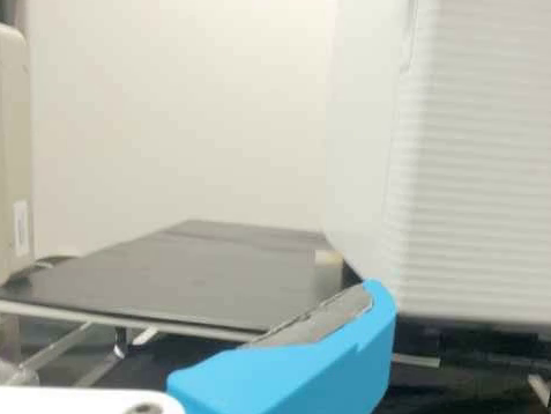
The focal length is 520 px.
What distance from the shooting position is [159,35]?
1.27m

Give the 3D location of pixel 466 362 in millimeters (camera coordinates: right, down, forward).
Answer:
(152, 124, 405)

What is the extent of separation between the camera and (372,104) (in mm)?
447

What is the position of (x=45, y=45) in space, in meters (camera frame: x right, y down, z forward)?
(-0.553, -0.388, 1.320)

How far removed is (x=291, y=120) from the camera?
122.7 centimetres

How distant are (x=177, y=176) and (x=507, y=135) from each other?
1.04 m

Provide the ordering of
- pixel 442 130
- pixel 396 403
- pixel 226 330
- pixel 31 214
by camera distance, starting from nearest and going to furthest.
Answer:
pixel 442 130 < pixel 226 330 < pixel 31 214 < pixel 396 403

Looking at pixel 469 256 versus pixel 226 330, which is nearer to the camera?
pixel 469 256

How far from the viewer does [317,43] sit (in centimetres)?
120.3

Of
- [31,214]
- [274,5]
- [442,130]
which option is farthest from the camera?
[274,5]

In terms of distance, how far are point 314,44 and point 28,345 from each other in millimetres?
864

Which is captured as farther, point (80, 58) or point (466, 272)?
point (80, 58)

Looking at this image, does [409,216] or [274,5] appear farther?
[274,5]

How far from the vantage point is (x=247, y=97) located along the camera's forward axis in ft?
4.07

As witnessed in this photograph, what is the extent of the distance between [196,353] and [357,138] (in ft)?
1.70

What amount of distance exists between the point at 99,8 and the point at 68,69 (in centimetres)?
16.4

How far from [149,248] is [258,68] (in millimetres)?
606

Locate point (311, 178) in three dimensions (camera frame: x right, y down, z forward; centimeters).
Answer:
(8.5, -6.7, 123.6)

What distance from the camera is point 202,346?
0.90m

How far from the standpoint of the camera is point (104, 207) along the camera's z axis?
1342 millimetres

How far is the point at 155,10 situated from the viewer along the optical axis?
1264 millimetres

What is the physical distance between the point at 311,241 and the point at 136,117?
590 millimetres

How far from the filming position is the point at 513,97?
1.090 feet
